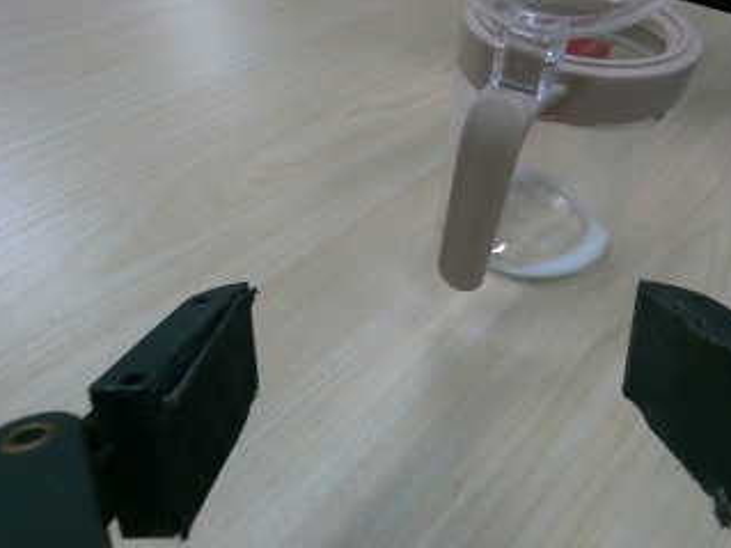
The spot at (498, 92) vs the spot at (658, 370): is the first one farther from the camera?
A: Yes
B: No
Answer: A
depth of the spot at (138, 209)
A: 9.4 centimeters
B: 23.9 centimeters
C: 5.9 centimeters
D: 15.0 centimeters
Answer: B
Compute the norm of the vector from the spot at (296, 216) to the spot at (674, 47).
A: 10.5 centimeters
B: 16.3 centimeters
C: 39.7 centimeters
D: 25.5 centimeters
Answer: B
